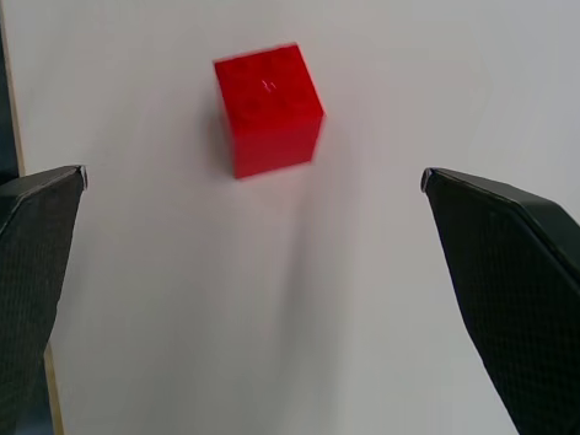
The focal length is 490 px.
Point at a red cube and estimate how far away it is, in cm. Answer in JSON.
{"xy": [268, 108], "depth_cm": 15.1}
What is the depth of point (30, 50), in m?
0.22
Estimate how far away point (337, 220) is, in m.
0.17
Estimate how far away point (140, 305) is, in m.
0.16
